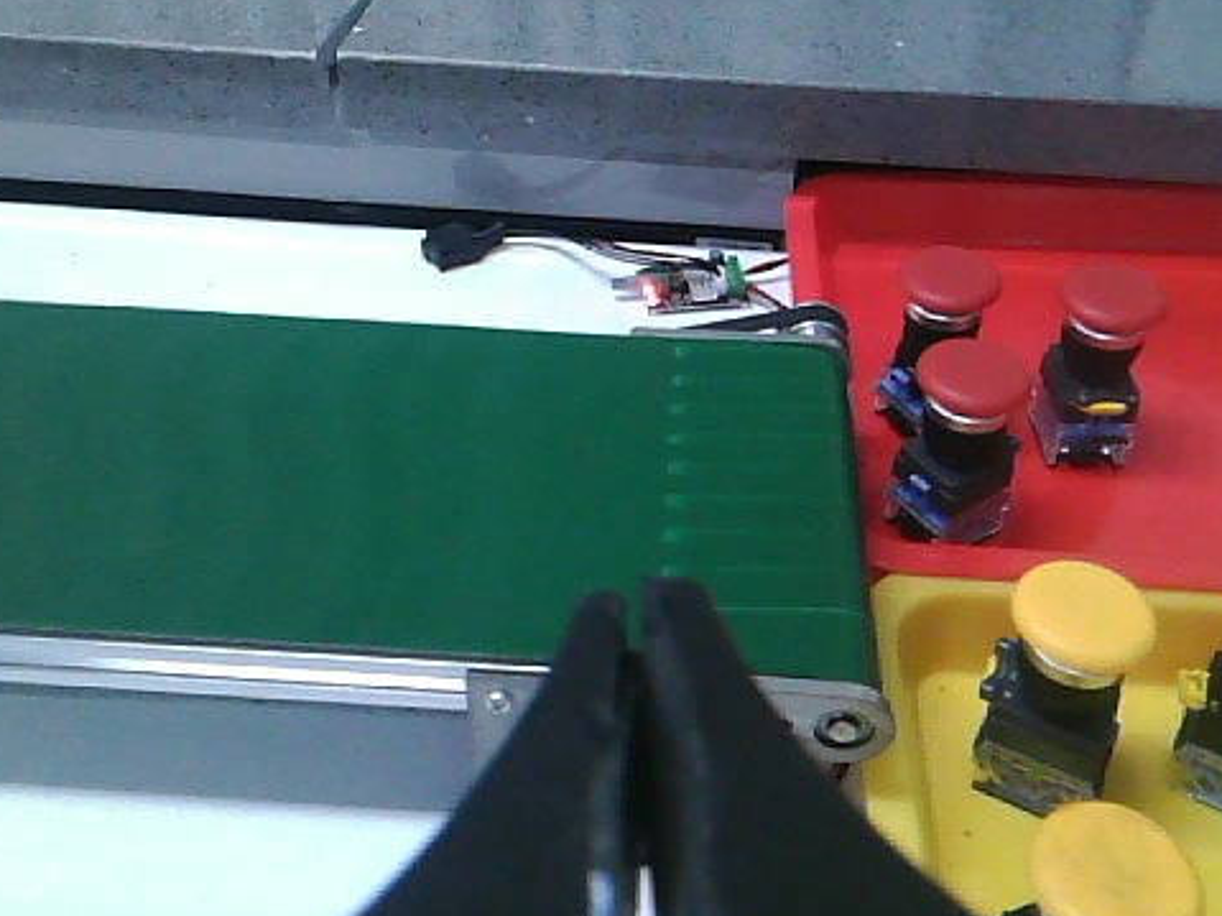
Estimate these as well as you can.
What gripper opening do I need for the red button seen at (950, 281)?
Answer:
35 mm
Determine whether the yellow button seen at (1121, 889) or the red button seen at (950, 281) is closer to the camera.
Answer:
the yellow button
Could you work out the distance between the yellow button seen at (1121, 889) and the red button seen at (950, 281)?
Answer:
233 mm
